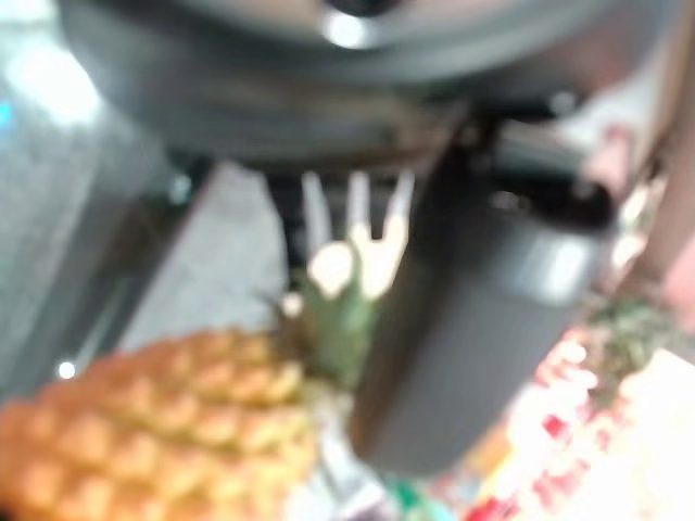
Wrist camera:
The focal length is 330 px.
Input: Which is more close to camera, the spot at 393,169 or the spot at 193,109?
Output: Weighing the spot at 393,169 against the spot at 193,109 for camera distance, the nearer is the spot at 193,109.
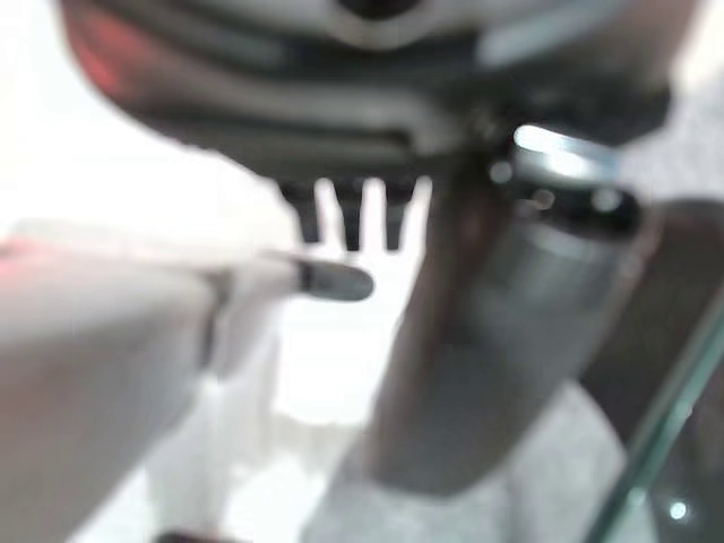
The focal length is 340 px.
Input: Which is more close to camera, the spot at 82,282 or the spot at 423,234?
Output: Weighing the spot at 82,282 against the spot at 423,234 for camera distance, the nearer is the spot at 423,234.
